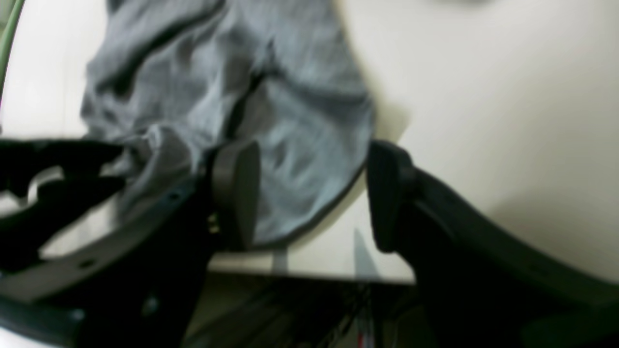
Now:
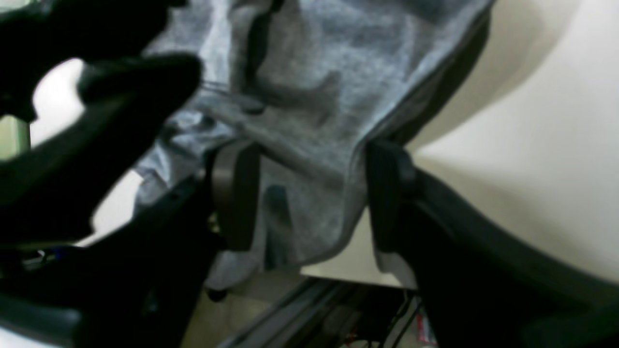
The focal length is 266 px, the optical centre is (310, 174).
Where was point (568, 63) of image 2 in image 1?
[408, 146]
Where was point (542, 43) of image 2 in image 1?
[397, 134]
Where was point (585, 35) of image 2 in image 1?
[416, 133]
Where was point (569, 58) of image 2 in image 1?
[409, 144]
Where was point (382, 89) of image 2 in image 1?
[314, 149]
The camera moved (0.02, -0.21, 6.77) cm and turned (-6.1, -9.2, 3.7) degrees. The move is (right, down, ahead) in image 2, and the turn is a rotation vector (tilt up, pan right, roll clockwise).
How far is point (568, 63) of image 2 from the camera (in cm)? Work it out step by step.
In image 1: (408, 146)
Lens distortion: small
Without the rotation = (408, 146) rotated by (6.1, 9.2, -3.7) degrees = (459, 105)
Shift in x = 459 - 568 = -109 px
Pixels from centre = 459 - 310 = 149 px
Depth = (focal length * move right - pixels from centre * move ahead) / shift = (266 * 0.02 - 149 * 6.77) / (-109) = (5.32 - 1008.73) / (-109) = -1003.41 / (-109) = 9.2 cm
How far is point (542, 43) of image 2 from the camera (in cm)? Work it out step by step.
In image 1: (397, 134)
Lens distortion: small
Without the rotation = (397, 134) rotated by (6.1, 9.2, -3.7) degrees = (446, 93)
Shift in x = 446 - 542 = -96 px
Pixels from centre = 446 - 310 = 136 px
Depth = (focal length * move right - pixels from centre * move ahead) / shift = (266 * 0.02 - 136 * 6.77) / (-96) = (5.32 - 920.72) / (-96) = -915.4 / (-96) = 9.5 cm
